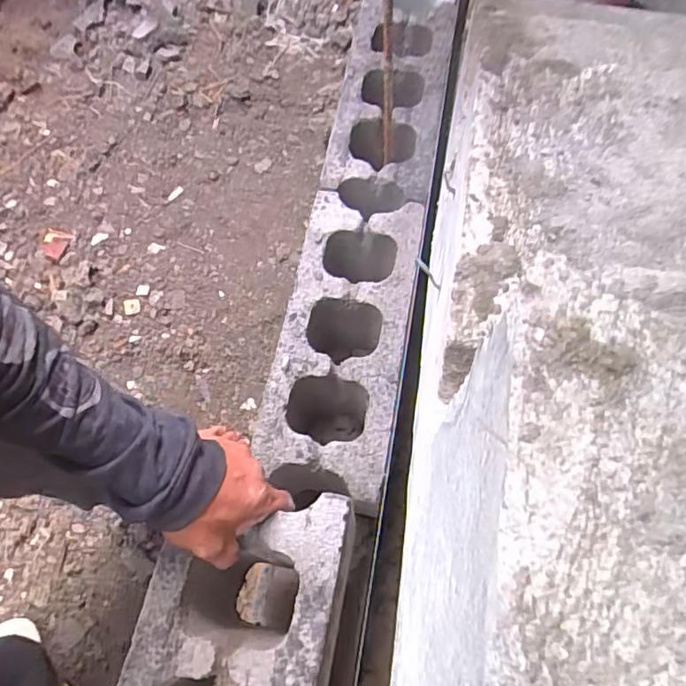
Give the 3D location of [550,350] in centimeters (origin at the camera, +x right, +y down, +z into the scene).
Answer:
(4.5, 0.2, 12.1)

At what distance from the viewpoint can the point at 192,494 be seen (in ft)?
1.436

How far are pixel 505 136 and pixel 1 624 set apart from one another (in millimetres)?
1055

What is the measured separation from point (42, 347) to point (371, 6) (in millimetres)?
852

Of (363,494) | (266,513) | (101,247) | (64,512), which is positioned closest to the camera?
(266,513)

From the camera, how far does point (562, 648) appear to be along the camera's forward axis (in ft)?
0.322

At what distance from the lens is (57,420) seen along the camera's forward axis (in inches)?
15.01

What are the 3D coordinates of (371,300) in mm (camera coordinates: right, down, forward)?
(37, -55, 721)

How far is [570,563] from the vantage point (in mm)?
104

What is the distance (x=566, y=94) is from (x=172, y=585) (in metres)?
0.496

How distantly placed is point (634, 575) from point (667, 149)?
354 millimetres

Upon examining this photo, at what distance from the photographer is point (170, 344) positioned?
1162 millimetres

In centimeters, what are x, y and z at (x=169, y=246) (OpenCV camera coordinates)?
(-39.7, -22.1, 128.0)

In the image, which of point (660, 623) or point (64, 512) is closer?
point (660, 623)

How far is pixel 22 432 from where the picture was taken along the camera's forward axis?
1.248ft

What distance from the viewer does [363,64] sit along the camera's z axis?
89.6cm

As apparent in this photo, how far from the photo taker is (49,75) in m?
1.582

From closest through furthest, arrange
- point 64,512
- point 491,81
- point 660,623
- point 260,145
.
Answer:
point 660,623 → point 491,81 → point 64,512 → point 260,145

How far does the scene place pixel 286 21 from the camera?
65.73 inches

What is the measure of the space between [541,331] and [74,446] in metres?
0.362

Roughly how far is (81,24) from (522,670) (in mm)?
2016

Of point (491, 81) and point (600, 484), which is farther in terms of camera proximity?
point (491, 81)

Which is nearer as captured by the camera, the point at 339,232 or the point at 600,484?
the point at 600,484
